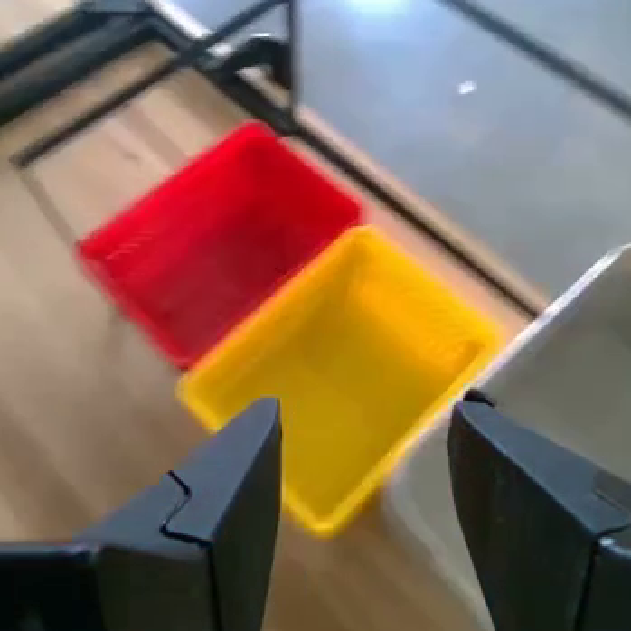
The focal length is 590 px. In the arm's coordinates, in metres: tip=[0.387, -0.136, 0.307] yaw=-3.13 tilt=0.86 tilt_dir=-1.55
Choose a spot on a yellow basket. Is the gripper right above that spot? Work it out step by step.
Yellow basket: at (362, 346)
Where the gripper would land: (335, 580)
Error right in the picture ≈ 0.022 m
Error up in the picture ≈ 0.162 m
Picture right, in the arm's axes = (cos(yaw), sin(yaw)) = (cos(-3.13), sin(-3.13)) = (-1.000, -0.012)
Picture up, in the arm's axes = (-sin(yaw), cos(yaw)) = (0.012, -1.000)
Move = error right × picture right + error up × picture up = 0.022 × (-1.000, -0.012) + 0.162 × (0.012, -1.000) = (-0.020, -0.162) m
Goal = tip + move = (0.387, -0.136) + (-0.020, -0.162) = (0.367, -0.298) m
Distance to move = √((-0.020)² + (-0.162)²) = 0.163 m
Lined up (within 0.02 m)? 0.163 ≥ 0.02, so no
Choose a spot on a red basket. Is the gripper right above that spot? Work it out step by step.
Red basket: at (192, 255)
Where the gripper would land: (335, 580)
Error right in the picture ≈ -0.108 m
Error up in the picture ≈ 0.226 m
Picture right, in the arm's axes = (cos(yaw), sin(yaw)) = (cos(-3.13), sin(-3.13)) = (-1.000, -0.012)
Picture up, in the arm's axes = (-sin(yaw), cos(yaw)) = (0.012, -1.000)
Move = error right × picture right + error up × picture up = -0.108 × (-1.000, -0.012) + 0.226 × (0.012, -1.000) = (0.111, -0.225) m
Goal = tip + move = (0.387, -0.136) + (0.111, -0.225) = (0.498, -0.361) m
Distance to move = √(0.111² + (-0.225)²) = 0.251 m
Lined up (within 0.02 m)? 0.251 ≥ 0.02, so no
